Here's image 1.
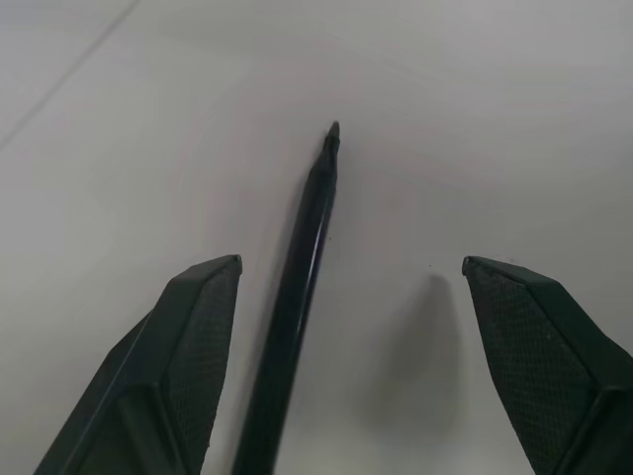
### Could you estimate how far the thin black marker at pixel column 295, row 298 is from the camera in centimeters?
10.7 centimeters

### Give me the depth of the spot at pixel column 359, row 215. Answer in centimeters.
11.7 centimeters

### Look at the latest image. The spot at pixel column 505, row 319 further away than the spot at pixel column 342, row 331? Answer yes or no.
No

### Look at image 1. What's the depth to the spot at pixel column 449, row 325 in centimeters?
10.5 centimeters

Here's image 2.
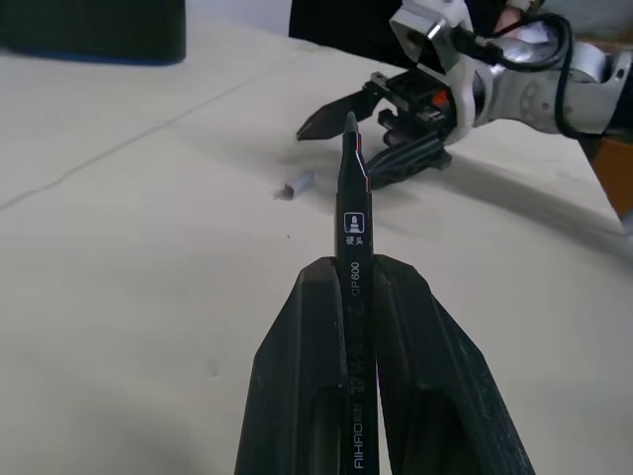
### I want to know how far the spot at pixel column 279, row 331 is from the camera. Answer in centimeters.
6.9 centimeters

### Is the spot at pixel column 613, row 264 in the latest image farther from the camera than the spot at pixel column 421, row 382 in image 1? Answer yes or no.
Yes

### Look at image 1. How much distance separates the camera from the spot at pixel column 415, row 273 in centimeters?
11.0 centimeters

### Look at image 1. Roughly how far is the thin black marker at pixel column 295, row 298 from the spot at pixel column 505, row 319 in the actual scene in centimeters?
5.2 centimeters

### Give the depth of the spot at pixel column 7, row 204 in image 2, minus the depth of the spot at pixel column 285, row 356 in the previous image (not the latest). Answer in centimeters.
11.8 centimeters

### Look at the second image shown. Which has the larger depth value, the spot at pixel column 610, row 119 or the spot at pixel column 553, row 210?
The spot at pixel column 553, row 210

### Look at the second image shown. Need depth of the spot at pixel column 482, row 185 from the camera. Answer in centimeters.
33.5 centimeters

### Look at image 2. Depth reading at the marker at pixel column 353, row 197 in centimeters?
9.5 centimeters

